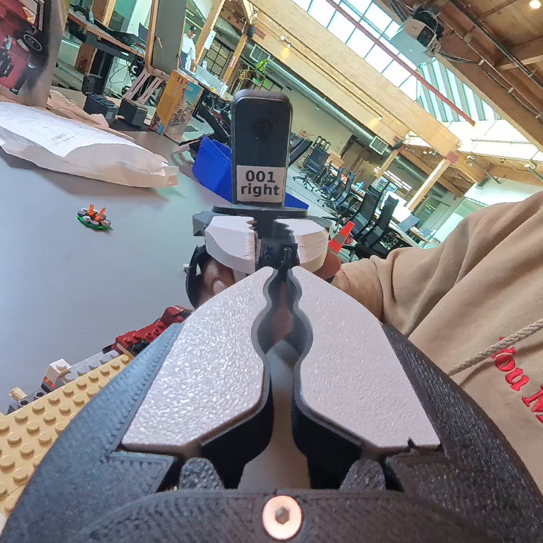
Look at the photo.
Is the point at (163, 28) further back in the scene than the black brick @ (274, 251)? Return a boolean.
true

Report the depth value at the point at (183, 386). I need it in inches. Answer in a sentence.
The estimated depth of the point at (183, 386) from the camera is 2.9 in.

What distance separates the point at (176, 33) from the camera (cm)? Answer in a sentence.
Looking through the camera, the point at (176, 33) is about 120.2 cm away.

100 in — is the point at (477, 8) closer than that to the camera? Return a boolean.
false

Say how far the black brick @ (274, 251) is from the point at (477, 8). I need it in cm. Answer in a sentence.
A straight line from the black brick @ (274, 251) to the point at (477, 8) would be 572.8 cm long.

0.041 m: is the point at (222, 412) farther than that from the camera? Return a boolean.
true

